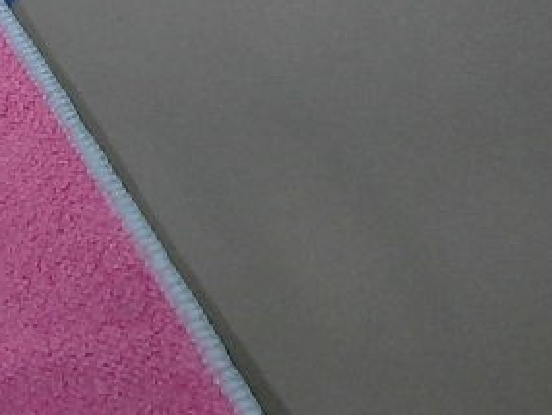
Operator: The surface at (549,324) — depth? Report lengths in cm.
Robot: 20.4
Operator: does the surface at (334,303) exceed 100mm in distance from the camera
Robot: Yes
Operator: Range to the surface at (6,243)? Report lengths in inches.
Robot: 10.1
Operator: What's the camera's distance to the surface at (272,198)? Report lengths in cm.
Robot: 23.0
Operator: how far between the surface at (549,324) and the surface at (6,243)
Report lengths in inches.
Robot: 5.8
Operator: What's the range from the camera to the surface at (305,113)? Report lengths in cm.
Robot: 22.7
